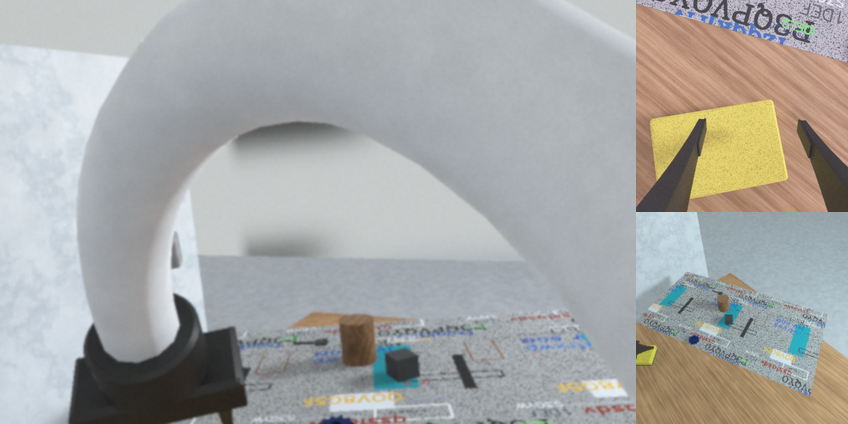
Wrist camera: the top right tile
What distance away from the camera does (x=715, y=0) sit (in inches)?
8.87

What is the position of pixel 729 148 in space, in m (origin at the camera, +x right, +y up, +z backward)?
(-0.010, -0.033, -0.181)

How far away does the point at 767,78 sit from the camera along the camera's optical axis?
0.219 meters

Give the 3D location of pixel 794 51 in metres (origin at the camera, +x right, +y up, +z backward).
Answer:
(0.051, 0.053, -0.225)

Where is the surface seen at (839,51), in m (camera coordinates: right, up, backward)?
(0.096, 0.053, -0.228)

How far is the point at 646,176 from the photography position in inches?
7.82

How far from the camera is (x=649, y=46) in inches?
8.44

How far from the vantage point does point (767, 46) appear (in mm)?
223

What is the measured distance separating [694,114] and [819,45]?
13.9 centimetres

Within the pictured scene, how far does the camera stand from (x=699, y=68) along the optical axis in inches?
8.47

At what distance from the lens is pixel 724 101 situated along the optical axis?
0.698 feet

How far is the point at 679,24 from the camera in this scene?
220 millimetres

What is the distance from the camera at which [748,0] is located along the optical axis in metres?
0.228
